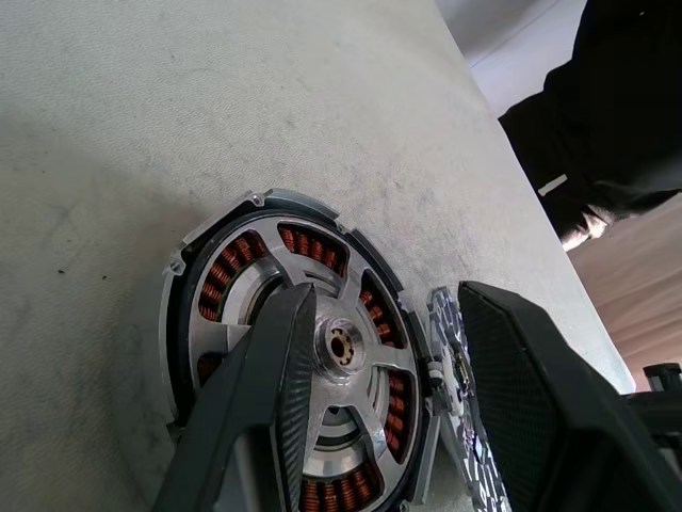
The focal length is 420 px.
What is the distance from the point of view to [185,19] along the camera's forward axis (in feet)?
0.56

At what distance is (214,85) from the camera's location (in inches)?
6.48

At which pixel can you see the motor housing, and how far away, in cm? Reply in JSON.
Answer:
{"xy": [321, 239], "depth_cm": 14.4}

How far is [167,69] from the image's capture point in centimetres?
14.8

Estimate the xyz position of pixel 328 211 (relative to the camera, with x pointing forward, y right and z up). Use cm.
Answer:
(15.7, -0.4, 1.7)

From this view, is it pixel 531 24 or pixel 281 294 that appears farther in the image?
pixel 531 24

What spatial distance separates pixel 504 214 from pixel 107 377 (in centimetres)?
37.2

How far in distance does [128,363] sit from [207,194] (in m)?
0.06

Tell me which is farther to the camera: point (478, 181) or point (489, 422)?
point (478, 181)

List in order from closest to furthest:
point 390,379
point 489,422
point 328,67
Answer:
point 489,422 < point 390,379 < point 328,67

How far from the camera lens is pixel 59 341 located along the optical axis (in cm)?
9.0

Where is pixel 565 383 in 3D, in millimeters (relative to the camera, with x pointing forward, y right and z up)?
(63, 34, -19)

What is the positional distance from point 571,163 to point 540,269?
576 mm

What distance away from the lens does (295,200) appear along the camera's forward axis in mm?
145

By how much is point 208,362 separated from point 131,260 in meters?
0.04

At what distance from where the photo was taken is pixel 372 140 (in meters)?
0.26

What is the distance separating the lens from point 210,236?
115 millimetres

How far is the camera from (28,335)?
87 millimetres
